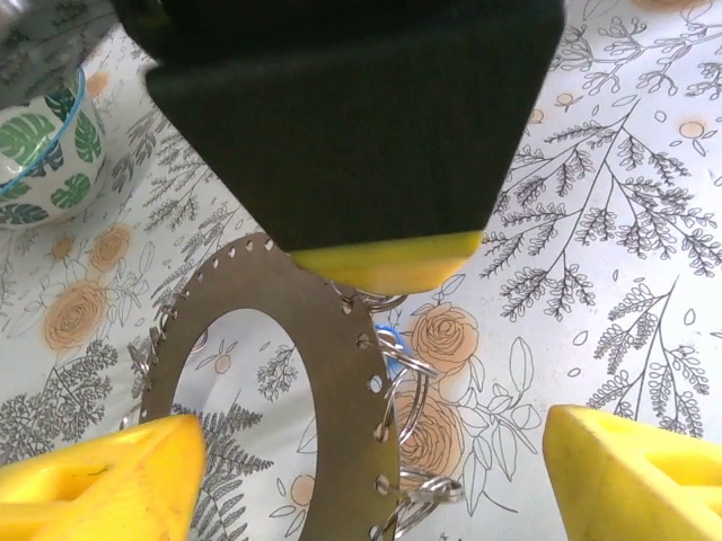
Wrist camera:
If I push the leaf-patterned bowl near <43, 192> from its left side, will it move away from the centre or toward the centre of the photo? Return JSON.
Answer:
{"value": "toward the centre"}
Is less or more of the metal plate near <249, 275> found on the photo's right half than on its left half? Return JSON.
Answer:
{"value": "less"}
